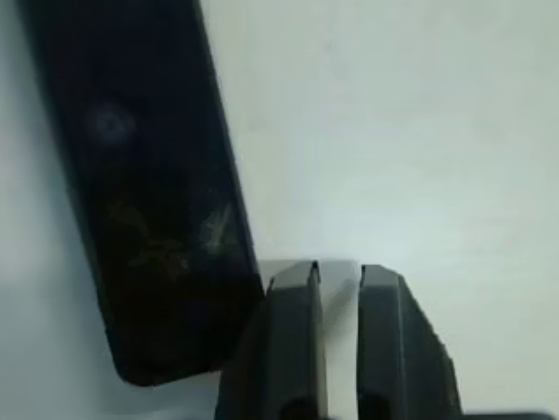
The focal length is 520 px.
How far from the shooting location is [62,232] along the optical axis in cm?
11.8

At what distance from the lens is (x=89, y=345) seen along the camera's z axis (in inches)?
4.71

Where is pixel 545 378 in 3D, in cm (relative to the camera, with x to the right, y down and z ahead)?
(7.7, 4.8, 13.8)

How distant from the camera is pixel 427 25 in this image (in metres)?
0.130

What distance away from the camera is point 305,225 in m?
0.125

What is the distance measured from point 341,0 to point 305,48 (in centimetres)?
1.3

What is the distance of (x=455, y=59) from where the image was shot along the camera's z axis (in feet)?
0.431

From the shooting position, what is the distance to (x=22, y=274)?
0.383ft

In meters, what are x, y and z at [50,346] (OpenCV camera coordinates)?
(-0.050, 0.030, 0.118)

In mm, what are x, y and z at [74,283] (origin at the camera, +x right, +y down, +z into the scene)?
(-44, 16, 119)

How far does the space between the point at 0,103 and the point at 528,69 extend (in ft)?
0.397

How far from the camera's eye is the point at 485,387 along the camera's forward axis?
0.444 feet

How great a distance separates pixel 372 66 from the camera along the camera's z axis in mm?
127

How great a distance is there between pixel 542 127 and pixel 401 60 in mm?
43

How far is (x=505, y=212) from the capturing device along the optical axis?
0.135 metres

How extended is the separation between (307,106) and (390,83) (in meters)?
0.021
